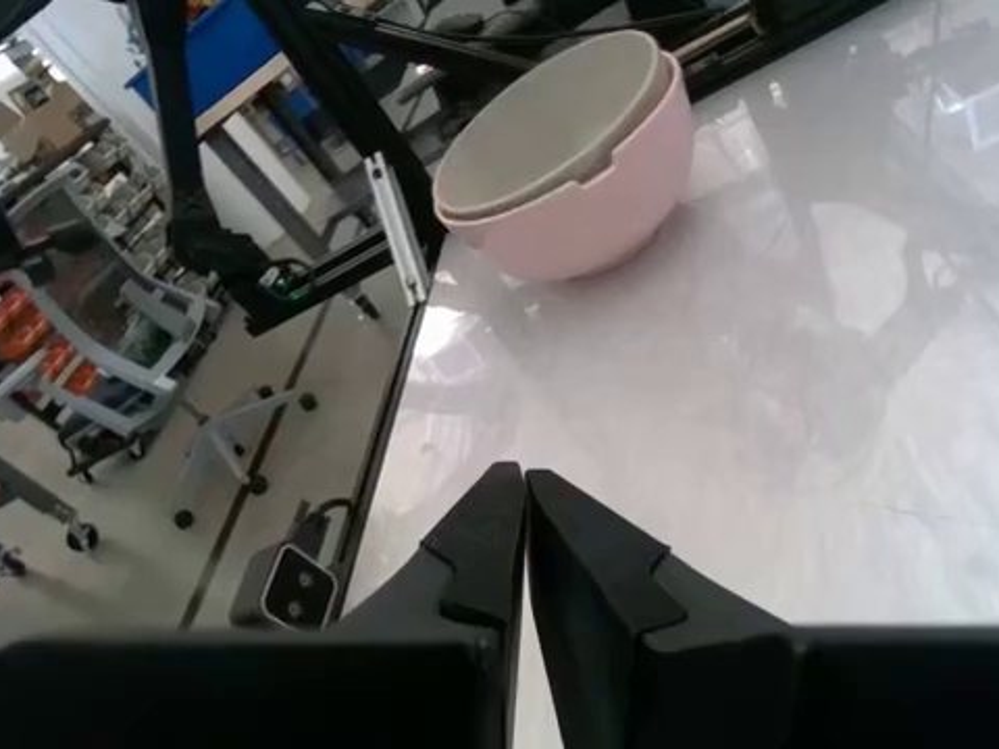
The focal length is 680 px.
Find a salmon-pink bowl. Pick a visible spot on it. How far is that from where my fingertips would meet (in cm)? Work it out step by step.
Where the fingertips would meet: pixel (522, 490), depth ≈ 10.9 cm
Salmon-pink bowl: pixel (594, 198), depth ≈ 41.0 cm
Forward = object depth − fingertip depth = 41.0 − 10.9 = 30.1 cm
Right of the fingertips ≈ 7.3 cm
Down from the fingertips ≈ -12.6 cm
Total distance = √(forward² + right² + down²) = √(30.1² + 7.3² + (-12.6)²) = 33.4 cm
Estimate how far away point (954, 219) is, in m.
0.341
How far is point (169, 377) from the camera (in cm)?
258.5
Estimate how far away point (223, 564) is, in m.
2.600
